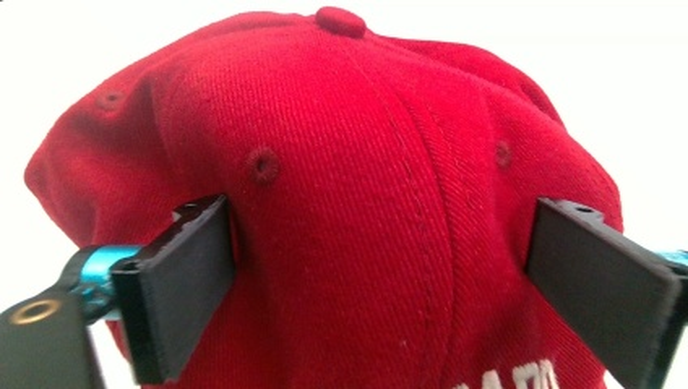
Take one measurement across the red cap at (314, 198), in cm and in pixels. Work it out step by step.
Real size ≈ 19.0 cm
Endpoints: (39, 198), (617, 198)
Apparent size = 617 - 39 = 578 px
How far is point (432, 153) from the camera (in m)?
0.09
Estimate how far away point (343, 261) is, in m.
0.09
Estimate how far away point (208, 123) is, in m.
0.09
